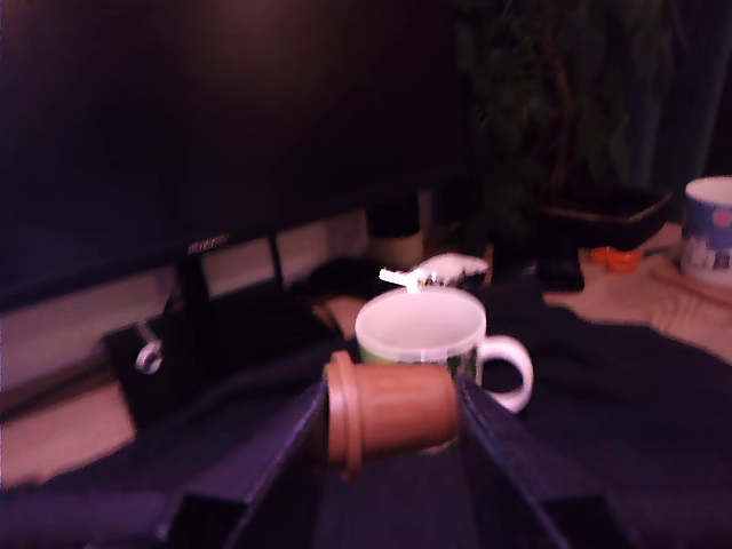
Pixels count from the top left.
How far from the camera would you say the pale blue-and-white cup at [709, 227] is?
approximately 18.0 in
Hey, which is nearer the camera, the surface at [415, 173] or the coffee cup at [432, 337]?
the coffee cup at [432, 337]
how far away is the copper-brown capsule at [392, 411] from the camera in this shot
approximately 4.9 in
What is the depth value of the surface at [486, 397]?
approximately 4.5 in
Checking: how far is the surface at [140, 205] from my camera right now?
approximately 14.4 in
For this image, determine the depth of the surface at [714, 341].
approximately 16.1 in
Next: the surface at [374, 221] or the surface at [706, 350], which is closer to the camera?
the surface at [706, 350]
depth of the surface at [253, 343]
approximately 18.2 in
